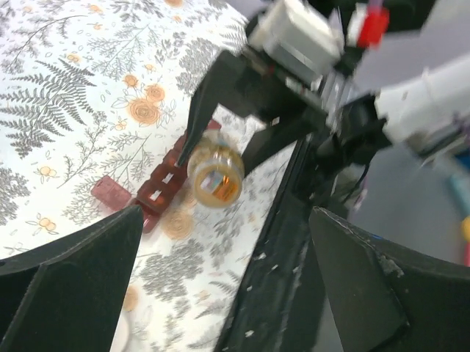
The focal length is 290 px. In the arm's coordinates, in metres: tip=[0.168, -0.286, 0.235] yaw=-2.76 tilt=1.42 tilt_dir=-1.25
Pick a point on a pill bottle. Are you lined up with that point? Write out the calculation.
Pill bottle: pixel (216, 169)
Spot straight below the gripper: (150, 284)
Error right in the picture: about 0.011 m
Error up in the picture: about 0.057 m
Picture right, in the arm's axes = (cos(yaw), sin(yaw)) = (cos(-2.76), sin(-2.76)) = (-0.928, -0.372)
Picture up, in the arm's axes = (-sin(yaw), cos(yaw)) = (0.372, -0.928)
Move = error right * picture right + error up * picture up = 0.011 * (-0.928, -0.372) + 0.057 * (0.372, -0.928) = (0.011, -0.057) m
Goal = tip + move = (0.168, -0.286) + (0.011, -0.057) = (0.179, -0.343) m
Distance to move = sqrt(0.011^2 + (-0.057)^2) = 0.058 m
Lined up (within 0.02 m)? 0.058 >= 0.02, so no
